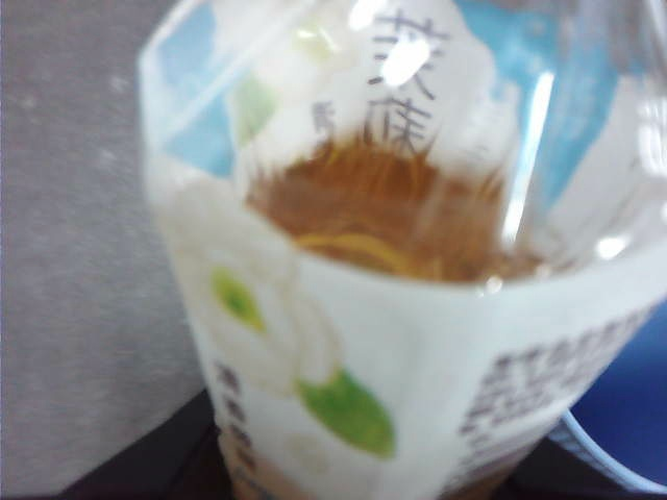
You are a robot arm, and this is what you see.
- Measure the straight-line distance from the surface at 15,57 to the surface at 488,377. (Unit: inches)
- Somewhere around 16.6 in.
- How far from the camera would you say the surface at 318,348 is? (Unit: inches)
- The camera is 8.8 in from the surface at 318,348.
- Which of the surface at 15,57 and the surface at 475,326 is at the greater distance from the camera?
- The farther one is the surface at 15,57.
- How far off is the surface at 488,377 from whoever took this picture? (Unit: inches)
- Somewhere near 7.6 in.
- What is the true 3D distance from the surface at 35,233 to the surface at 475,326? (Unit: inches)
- 10.7 in
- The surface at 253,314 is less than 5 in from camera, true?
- No
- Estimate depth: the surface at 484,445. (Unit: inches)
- Looks like 3.1 in.
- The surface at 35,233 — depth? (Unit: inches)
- It's about 11.8 in away.
